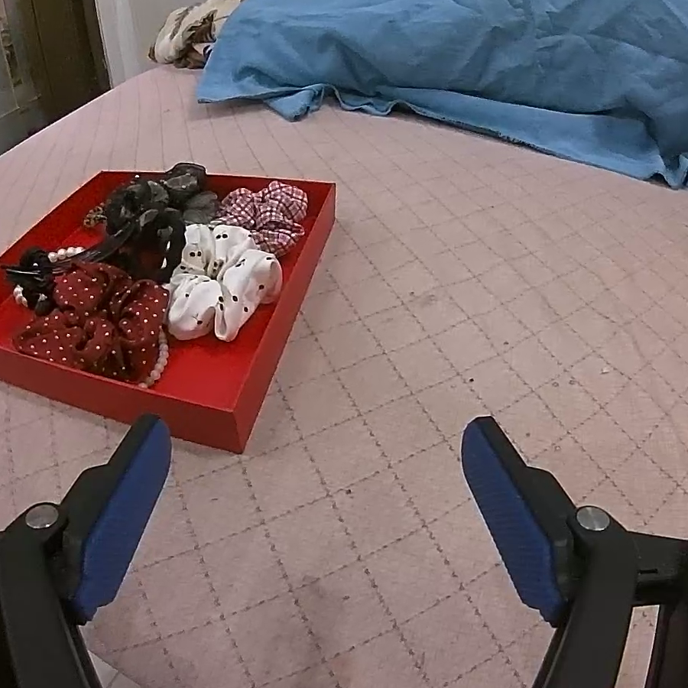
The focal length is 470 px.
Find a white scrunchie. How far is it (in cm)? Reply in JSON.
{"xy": [223, 276], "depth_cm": 27.8}
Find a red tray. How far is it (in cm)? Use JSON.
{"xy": [210, 390], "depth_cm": 25.5}
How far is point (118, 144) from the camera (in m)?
0.578
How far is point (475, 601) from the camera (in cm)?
16.1
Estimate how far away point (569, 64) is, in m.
0.492
